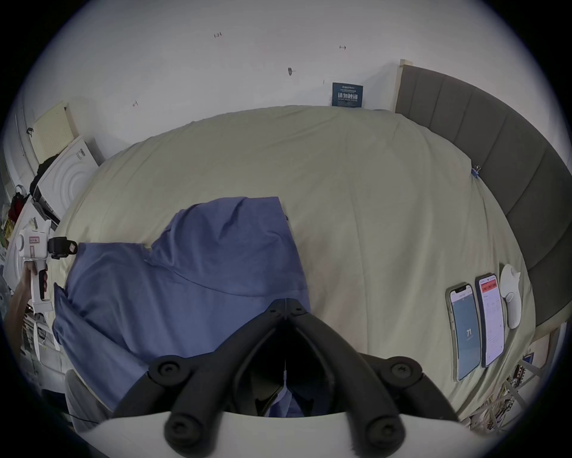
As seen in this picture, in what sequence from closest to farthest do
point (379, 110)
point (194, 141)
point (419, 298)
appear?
1. point (419, 298)
2. point (194, 141)
3. point (379, 110)

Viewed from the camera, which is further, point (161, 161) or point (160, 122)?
point (160, 122)

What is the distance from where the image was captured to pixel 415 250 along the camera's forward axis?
0.198m

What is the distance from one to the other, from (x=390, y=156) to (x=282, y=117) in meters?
0.402

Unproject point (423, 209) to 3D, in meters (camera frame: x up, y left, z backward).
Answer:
(0.035, -0.245, -0.237)

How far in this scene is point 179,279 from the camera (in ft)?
0.613

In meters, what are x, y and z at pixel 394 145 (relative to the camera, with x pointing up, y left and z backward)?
(0.235, -0.303, -0.372)

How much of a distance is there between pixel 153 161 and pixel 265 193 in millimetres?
484

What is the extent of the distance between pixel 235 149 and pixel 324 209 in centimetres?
28.9

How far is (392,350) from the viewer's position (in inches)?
5.21

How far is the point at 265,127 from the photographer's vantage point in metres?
0.474

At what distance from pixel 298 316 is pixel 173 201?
0.331 metres

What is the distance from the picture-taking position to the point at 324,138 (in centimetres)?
39.5

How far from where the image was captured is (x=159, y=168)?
0.396m

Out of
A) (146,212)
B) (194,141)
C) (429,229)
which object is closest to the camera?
(429,229)

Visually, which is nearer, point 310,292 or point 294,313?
point 294,313

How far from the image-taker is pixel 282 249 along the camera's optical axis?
0.624 feet

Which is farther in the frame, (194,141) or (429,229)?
(194,141)

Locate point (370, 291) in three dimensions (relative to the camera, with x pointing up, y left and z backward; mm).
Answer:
(-74, -101, -177)

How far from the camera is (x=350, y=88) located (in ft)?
2.200

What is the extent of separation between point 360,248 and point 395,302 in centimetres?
8.5

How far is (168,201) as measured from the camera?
0.962 ft

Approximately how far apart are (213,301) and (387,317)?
20.1 centimetres
